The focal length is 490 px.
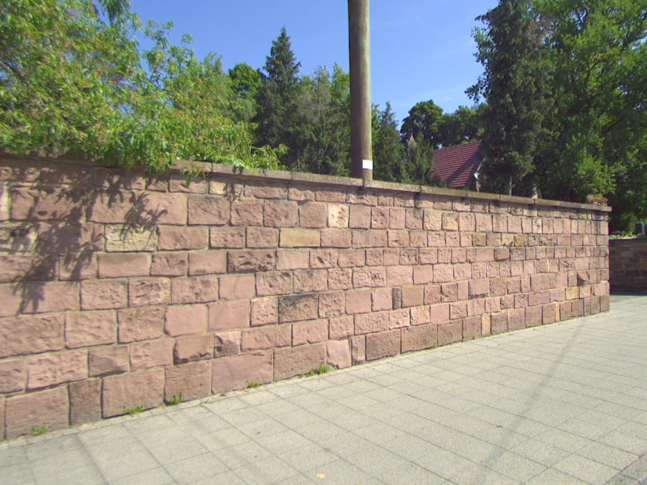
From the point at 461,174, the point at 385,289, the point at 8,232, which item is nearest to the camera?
the point at 8,232

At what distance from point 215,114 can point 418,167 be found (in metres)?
24.1

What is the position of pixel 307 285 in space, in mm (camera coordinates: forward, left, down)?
(4869, 153, 409)

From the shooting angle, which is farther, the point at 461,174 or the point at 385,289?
the point at 461,174

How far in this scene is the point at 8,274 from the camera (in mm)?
3489

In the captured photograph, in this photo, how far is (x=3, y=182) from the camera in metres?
3.48

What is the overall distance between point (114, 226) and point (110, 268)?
31 cm

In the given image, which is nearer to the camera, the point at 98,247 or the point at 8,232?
the point at 8,232

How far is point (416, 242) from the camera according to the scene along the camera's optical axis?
228 inches

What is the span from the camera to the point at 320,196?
501 cm

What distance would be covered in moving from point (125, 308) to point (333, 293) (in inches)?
78.0

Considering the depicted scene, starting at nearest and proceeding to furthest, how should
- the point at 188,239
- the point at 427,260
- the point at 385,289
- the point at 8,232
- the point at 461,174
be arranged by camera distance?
the point at 8,232 → the point at 188,239 → the point at 385,289 → the point at 427,260 → the point at 461,174

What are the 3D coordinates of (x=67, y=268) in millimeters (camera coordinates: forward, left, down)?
(3676, 1823, 178)

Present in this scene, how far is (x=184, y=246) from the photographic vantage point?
13.7ft

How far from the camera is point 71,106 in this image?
11.5ft

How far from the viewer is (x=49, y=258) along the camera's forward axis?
3640mm

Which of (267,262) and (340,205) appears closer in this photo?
(267,262)

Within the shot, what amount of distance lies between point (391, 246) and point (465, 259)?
53.7 inches

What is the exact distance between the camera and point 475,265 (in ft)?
21.2

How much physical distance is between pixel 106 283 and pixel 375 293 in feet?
8.93

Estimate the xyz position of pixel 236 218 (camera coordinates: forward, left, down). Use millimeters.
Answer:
(4440, 771, -203)

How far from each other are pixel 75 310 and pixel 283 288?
1.73 metres

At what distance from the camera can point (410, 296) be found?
575 centimetres
